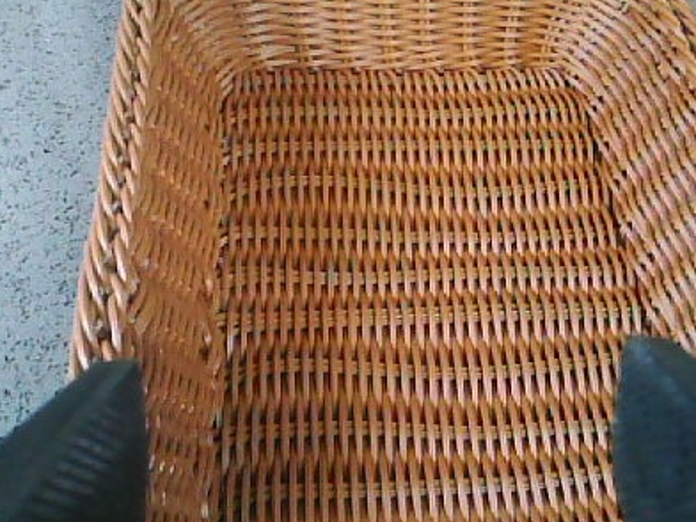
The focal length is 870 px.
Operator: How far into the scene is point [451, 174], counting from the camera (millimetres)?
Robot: Around 383 millimetres.
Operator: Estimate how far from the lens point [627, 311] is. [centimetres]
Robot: Around 34.8 centimetres.
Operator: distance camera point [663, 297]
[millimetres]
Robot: Around 340 millimetres.
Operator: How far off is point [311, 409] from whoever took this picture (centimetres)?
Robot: Around 32.1 centimetres.
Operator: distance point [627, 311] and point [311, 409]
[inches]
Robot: Around 5.2 inches.
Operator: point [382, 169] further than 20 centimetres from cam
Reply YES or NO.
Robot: YES.
